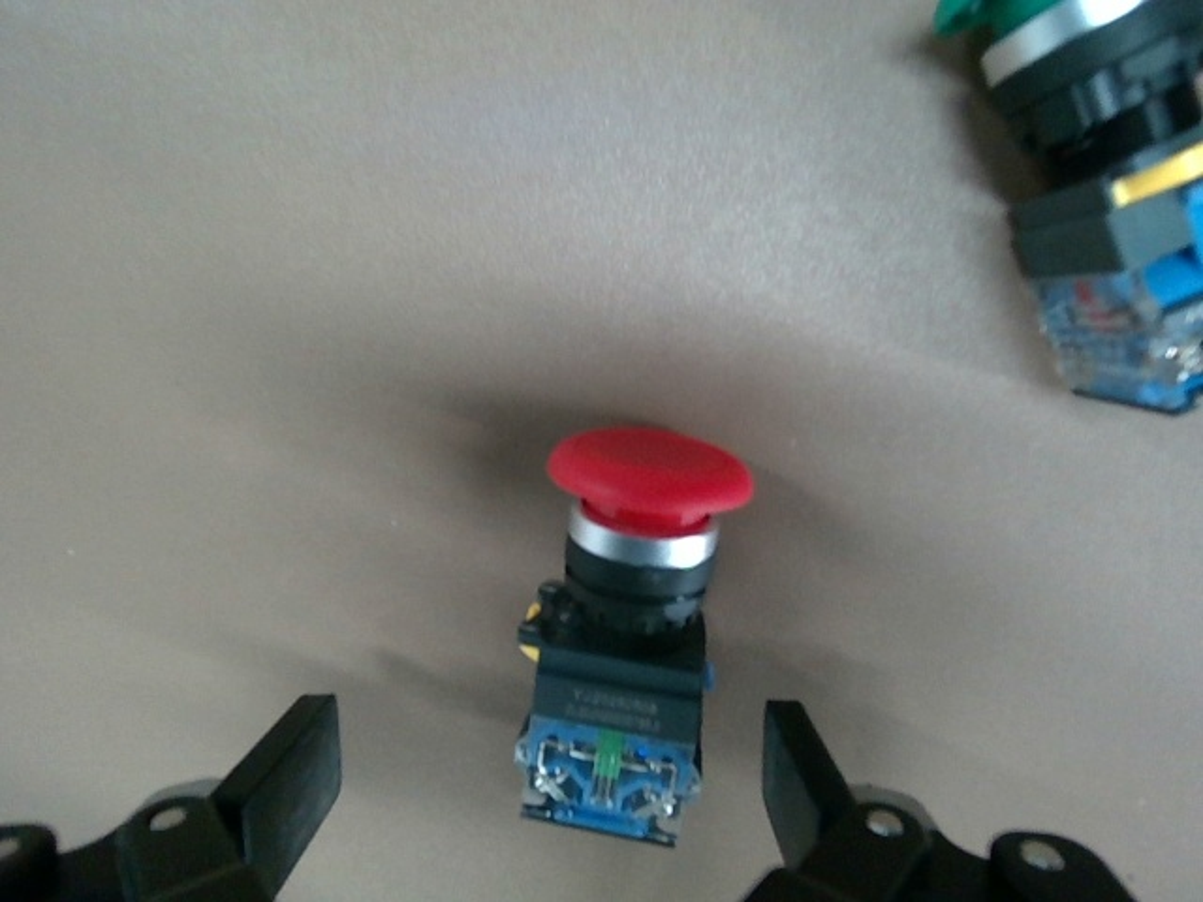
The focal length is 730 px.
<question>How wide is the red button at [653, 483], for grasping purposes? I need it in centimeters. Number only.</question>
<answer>3.7</answer>
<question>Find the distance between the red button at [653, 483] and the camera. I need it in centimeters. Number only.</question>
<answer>13.1</answer>
